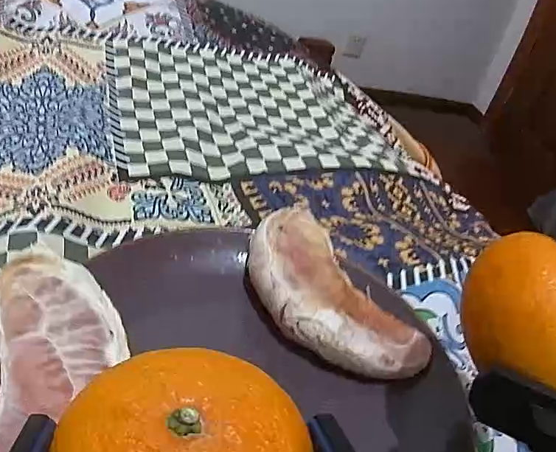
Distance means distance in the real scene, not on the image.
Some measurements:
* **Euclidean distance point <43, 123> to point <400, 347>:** 28cm.
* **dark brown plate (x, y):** <206, 303>
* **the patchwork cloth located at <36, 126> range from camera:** 29cm.
